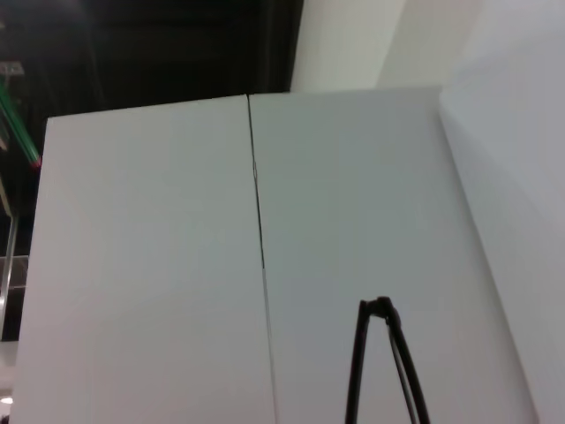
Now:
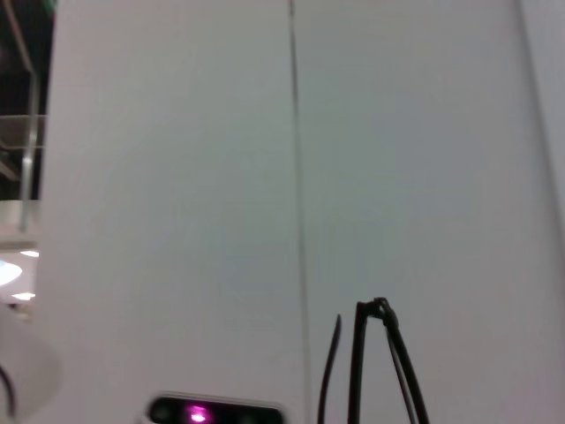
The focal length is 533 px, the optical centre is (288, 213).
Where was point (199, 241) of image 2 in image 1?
[174, 406]
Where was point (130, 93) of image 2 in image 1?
[110, 259]
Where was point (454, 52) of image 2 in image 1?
[407, 212]
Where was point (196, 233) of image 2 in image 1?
[170, 398]
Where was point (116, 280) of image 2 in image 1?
out of view
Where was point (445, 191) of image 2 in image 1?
[412, 343]
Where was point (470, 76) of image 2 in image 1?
[424, 233]
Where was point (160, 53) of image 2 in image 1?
[139, 221]
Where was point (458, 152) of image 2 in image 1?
[421, 304]
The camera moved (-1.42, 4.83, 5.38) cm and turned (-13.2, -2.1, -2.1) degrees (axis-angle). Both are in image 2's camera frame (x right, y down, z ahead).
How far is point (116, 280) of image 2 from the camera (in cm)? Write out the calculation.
Same point in image 1: out of view, so can't triangulate
Depth ≈ 78.3 cm
